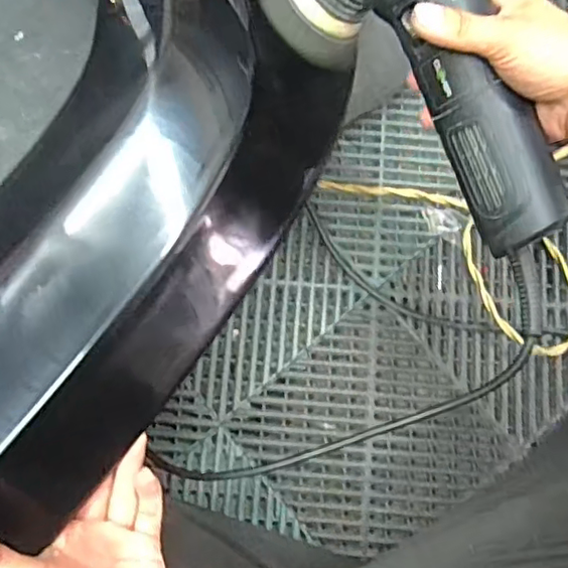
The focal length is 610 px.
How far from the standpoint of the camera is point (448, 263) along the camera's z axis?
2.030 ft

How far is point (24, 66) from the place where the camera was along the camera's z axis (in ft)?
2.087

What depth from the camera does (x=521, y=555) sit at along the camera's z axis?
0.383 m

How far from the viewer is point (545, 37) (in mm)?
369

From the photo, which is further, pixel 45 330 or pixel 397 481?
pixel 397 481

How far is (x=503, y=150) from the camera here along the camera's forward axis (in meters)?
0.393

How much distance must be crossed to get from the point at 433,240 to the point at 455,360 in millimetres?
121

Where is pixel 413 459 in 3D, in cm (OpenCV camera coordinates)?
(12.2, 16.6, 58.3)

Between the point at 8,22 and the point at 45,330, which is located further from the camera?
the point at 8,22

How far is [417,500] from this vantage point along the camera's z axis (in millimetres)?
574

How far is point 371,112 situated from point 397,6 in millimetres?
242

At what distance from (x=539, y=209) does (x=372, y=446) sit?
11.32 inches

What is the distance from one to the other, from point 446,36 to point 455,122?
0.184 ft

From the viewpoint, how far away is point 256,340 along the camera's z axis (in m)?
0.595

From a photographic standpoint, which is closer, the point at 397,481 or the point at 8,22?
the point at 397,481

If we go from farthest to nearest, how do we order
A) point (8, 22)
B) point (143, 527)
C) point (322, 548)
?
point (8, 22) → point (322, 548) → point (143, 527)

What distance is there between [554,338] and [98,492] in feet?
1.455

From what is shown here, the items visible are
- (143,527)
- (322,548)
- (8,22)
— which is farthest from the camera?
(8,22)

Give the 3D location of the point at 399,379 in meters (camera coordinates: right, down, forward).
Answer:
(0.111, 0.092, 0.597)

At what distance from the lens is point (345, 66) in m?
0.498

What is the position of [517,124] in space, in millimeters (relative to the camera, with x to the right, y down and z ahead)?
(148, -102, 392)

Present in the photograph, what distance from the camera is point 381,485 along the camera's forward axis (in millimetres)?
575

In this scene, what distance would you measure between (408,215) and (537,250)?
0.132m
